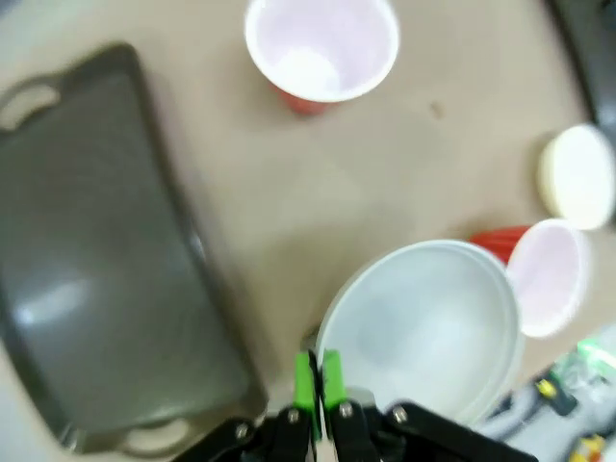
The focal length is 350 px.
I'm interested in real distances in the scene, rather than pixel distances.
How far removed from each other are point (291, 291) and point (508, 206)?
277mm

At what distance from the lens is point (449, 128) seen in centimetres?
34.0

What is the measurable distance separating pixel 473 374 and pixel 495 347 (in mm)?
19

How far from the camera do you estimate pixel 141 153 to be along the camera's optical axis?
28.6cm

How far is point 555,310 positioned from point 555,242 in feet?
0.240

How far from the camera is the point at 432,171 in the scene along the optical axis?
34.3cm

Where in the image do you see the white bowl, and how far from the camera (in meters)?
(577, 179), 0.303 meters

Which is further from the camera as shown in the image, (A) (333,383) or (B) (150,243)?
(B) (150,243)

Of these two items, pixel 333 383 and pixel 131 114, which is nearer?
pixel 333 383

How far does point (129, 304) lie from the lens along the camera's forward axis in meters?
0.300

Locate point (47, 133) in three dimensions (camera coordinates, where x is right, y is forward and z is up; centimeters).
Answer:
(-24.3, 26.4, 10.1)

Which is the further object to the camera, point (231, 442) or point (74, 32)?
point (74, 32)

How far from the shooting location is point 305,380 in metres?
0.115

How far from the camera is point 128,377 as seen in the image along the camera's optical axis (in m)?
0.310

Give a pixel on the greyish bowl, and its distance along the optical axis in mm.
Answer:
[423, 327], 164 mm

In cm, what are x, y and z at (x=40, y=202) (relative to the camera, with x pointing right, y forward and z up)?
(-25.0, 27.1, 3.5)

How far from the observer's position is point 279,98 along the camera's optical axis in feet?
0.992

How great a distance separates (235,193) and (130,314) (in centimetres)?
15.3

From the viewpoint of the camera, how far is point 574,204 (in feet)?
1.000
